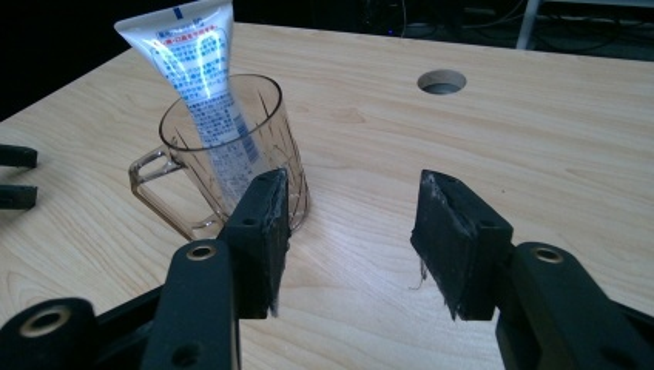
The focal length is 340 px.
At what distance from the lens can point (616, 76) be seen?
0.311 m

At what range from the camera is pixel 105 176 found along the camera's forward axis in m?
0.351

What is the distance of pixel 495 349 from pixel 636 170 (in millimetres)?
175

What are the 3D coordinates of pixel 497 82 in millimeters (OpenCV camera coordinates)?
(173, -103, 337)

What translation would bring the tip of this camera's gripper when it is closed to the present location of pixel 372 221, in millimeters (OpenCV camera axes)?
(25, 21, 137)

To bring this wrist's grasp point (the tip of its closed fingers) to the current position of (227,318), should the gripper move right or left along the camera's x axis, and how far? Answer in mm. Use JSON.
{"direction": "left", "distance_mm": 24}

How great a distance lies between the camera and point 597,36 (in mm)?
1530

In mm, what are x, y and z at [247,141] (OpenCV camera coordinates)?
(-43, -24, 181)

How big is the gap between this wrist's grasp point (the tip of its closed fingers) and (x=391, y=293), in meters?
0.119

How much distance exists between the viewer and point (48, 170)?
379mm

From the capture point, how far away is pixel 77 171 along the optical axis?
1.199 ft

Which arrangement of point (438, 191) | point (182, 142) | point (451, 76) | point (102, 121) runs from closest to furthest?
point (438, 191)
point (182, 142)
point (451, 76)
point (102, 121)

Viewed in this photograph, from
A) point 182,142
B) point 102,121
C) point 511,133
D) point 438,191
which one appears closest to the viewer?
point 438,191

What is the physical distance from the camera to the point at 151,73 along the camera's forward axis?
507mm

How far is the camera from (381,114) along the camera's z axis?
0.335 m

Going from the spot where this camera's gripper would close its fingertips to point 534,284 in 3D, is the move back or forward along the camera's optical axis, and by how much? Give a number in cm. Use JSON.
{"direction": "back", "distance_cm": 5.2}

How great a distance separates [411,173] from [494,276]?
0.670 feet

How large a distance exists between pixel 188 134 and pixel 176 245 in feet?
0.314

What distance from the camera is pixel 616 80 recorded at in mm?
307

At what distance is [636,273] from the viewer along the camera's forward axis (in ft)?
0.630

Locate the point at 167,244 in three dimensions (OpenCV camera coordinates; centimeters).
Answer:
(-12.9, 4.8, 27.0)

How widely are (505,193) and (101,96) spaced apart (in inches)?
21.09

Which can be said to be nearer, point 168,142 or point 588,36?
point 168,142

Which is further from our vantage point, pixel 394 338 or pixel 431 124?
pixel 431 124

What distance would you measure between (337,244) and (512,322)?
0.176 m

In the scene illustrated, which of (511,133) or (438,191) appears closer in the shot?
(438,191)

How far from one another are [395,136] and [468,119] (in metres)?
0.068
